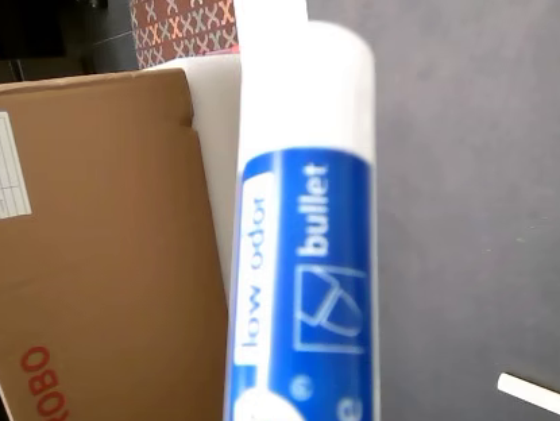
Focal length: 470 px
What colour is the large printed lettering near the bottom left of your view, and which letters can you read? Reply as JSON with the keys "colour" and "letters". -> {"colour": "red", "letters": "ROBO"}
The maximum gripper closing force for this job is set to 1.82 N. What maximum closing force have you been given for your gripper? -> The maximum closing force is 1.82 N.
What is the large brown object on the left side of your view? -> It is a cardboard box.
Please report the distance between the lens and the cardboard box at [73, 302]. -> 409 millimeters
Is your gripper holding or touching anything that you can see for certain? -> I can't tell for certain, because no gripper fingers are clearly visible, though a blue and white cylindrical object is held up close to the camera.
